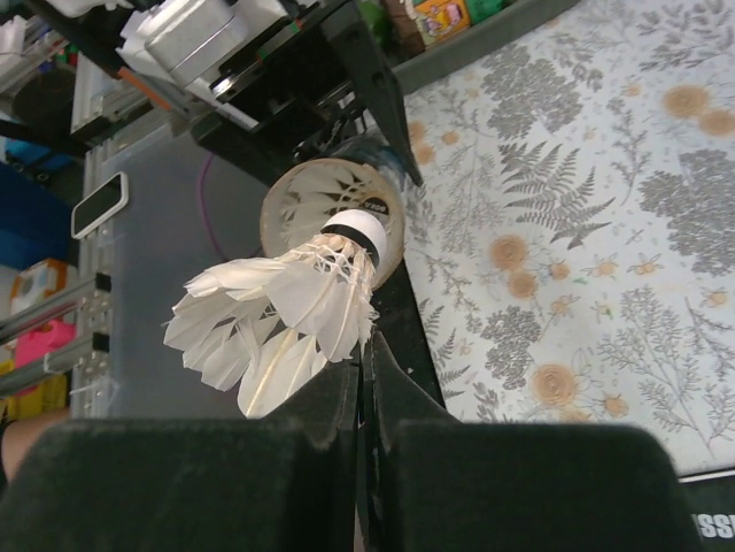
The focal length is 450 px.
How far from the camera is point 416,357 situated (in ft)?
1.655

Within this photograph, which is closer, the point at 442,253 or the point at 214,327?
the point at 214,327

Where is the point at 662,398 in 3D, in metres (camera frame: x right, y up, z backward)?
(0.261, -0.104, -0.396)

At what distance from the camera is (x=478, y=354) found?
0.474 meters

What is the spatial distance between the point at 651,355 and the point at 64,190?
272.9 cm

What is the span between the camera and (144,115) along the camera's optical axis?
2.916 feet

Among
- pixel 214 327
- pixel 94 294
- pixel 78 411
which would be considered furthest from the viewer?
pixel 94 294

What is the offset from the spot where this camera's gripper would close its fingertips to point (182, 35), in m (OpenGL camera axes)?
(-0.082, 0.130, -0.052)

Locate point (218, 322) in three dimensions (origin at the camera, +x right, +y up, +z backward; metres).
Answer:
(-0.048, -0.013, -0.146)

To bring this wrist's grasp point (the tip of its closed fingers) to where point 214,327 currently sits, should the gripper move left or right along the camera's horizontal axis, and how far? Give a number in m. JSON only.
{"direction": "left", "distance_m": 0.047}

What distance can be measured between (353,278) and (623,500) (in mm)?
119

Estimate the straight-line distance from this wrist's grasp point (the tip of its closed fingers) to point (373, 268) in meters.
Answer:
0.029

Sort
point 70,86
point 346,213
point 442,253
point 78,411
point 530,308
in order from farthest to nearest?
point 70,86 > point 78,411 > point 442,253 > point 530,308 > point 346,213

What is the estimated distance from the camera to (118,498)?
3.1 centimetres

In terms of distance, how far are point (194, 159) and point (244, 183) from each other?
0.140 m

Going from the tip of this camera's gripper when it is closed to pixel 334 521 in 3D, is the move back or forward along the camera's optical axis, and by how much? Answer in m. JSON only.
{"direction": "back", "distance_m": 0.087}

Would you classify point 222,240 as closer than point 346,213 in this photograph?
No

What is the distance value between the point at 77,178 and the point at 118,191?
187.4 cm

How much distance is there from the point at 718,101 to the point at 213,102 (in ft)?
1.609

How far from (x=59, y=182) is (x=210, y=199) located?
2221 millimetres

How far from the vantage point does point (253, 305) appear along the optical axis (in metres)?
0.144

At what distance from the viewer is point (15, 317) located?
0.821 meters

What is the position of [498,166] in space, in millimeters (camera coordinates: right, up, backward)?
(155, 135, -532)

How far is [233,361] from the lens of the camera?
147 millimetres

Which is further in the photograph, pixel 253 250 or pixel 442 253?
pixel 253 250

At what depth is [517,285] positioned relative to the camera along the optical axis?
480 mm

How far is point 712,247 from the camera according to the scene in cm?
41.6
